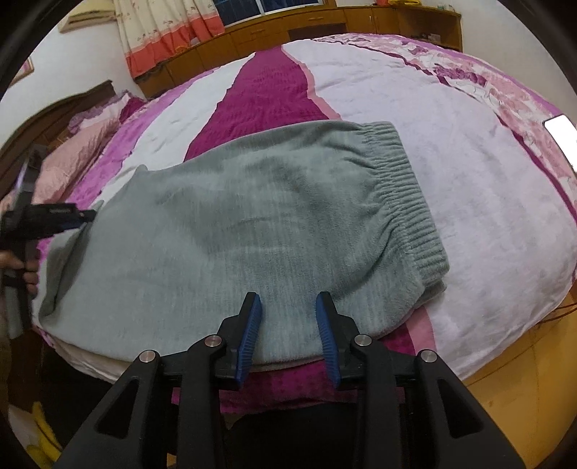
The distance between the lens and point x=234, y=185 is 5.9 inches.
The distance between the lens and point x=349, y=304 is 4.0 inches.
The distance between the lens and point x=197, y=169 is 7.2 inches.
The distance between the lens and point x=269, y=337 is 4.0 inches.
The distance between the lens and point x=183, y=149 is 10.5 inches.
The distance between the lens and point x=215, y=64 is 64.1 inches.
